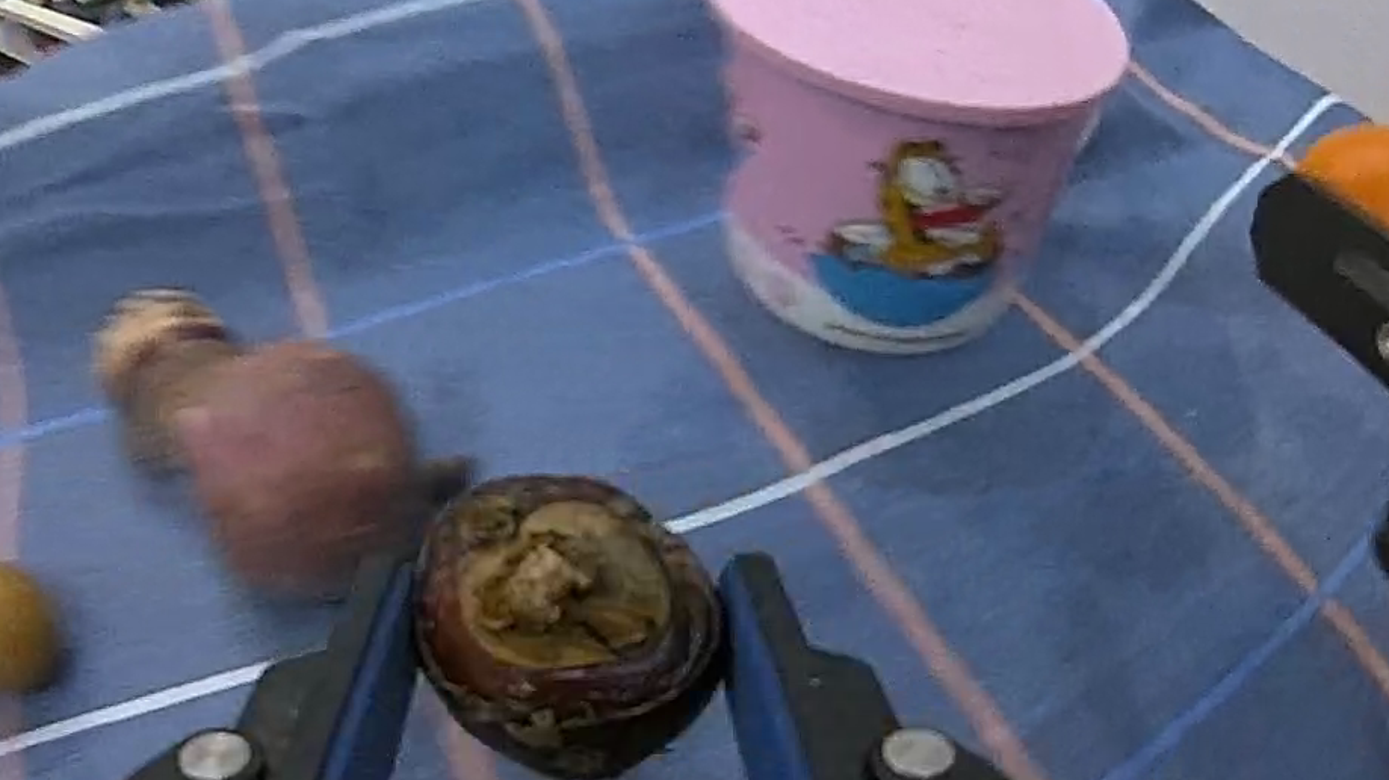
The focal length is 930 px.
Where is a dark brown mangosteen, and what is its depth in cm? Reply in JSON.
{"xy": [567, 625], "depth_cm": 10.4}
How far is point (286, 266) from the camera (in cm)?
24.9
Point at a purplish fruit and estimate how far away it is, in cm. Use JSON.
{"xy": [292, 470], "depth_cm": 15.2}
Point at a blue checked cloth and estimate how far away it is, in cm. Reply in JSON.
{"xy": [972, 599], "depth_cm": 17.1}
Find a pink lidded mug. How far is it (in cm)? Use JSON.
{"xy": [912, 123], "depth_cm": 17.2}
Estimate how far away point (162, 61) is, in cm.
24.9
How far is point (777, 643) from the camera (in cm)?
9.7
